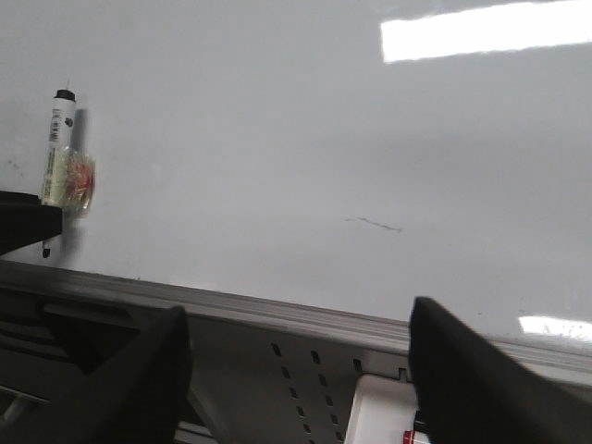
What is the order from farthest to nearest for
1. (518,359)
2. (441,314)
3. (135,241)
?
(135,241) > (518,359) > (441,314)

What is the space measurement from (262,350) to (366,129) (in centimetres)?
24.6

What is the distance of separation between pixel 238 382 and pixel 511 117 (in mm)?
388

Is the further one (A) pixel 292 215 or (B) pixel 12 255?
(B) pixel 12 255

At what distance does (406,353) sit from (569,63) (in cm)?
19.2

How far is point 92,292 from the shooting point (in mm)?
350

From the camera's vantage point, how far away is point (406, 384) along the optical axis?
39.8 centimetres

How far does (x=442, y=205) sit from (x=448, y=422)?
7.75 inches

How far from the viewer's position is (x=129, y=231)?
1.144 feet

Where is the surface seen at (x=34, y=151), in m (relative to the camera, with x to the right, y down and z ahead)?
(-0.226, -0.052, 0.389)

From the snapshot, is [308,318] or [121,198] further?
[121,198]

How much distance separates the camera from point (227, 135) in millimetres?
328

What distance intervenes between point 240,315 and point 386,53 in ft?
0.652

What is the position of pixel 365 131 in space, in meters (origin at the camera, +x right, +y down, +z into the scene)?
(0.043, -0.052, 0.294)

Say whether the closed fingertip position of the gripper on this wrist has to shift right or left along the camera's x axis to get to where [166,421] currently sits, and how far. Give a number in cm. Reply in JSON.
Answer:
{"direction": "left", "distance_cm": 2.9}

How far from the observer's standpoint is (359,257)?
28.9 centimetres

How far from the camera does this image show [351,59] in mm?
302

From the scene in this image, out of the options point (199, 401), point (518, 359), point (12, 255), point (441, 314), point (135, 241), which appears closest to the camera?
point (441, 314)

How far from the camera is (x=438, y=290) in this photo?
27.2 centimetres

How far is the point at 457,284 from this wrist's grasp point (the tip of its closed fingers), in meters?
0.178

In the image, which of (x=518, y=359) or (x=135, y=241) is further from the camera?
(x=135, y=241)

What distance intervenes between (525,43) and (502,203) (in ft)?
0.314

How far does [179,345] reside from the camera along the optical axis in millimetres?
104

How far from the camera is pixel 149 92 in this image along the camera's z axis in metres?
0.354

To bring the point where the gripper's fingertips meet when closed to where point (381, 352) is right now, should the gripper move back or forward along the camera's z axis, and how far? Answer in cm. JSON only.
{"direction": "forward", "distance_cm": 16.2}

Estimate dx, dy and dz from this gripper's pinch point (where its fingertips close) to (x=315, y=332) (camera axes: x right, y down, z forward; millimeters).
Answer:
(10, 46, 175)

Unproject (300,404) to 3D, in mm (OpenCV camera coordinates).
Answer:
(0, 209, 494)
